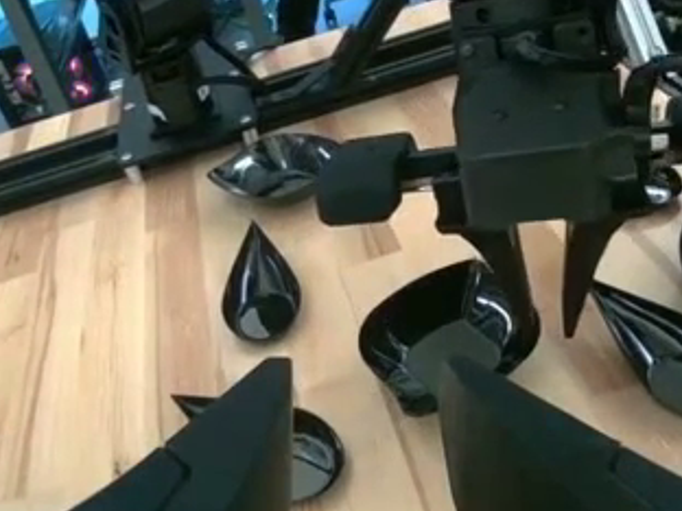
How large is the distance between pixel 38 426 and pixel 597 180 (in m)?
0.335

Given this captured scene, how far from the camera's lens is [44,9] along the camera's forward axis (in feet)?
7.596

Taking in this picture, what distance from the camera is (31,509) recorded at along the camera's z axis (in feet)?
1.172

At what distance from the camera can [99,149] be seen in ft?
2.146

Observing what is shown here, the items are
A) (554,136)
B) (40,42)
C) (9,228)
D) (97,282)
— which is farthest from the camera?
(40,42)

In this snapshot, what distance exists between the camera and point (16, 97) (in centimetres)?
241.2

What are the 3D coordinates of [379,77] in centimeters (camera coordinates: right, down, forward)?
(3.3, -15.7, 63.0)

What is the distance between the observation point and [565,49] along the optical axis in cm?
25.9

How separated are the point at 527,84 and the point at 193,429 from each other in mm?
210

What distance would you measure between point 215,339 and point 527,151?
0.844ft

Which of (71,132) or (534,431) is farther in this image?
(71,132)

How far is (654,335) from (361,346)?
0.463ft

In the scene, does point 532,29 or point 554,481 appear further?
point 532,29

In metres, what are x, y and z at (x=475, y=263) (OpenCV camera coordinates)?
(0.073, 0.004, 0.391)

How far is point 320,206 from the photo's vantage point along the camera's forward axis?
31.4 centimetres

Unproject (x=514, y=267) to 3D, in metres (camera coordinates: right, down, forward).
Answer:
(0.077, 0.006, 0.320)

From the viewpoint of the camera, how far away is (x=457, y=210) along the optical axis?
0.304 m

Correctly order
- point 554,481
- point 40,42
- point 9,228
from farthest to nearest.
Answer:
1. point 40,42
2. point 9,228
3. point 554,481

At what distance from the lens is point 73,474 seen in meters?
0.370

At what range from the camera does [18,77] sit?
239.3 cm

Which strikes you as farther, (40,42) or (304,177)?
(40,42)

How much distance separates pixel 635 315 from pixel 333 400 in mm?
156

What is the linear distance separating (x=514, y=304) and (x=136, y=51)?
0.381 m
